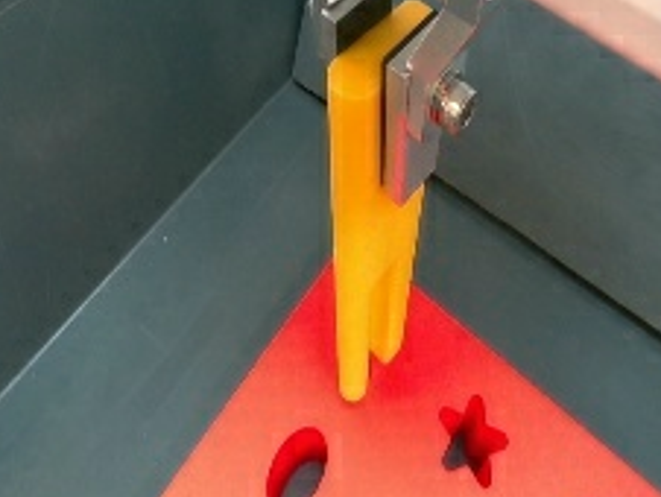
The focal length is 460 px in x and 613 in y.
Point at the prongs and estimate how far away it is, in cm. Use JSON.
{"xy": [361, 372], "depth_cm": 22.5}
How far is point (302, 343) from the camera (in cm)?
27.1
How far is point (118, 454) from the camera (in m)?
0.288
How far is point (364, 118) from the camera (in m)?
0.128
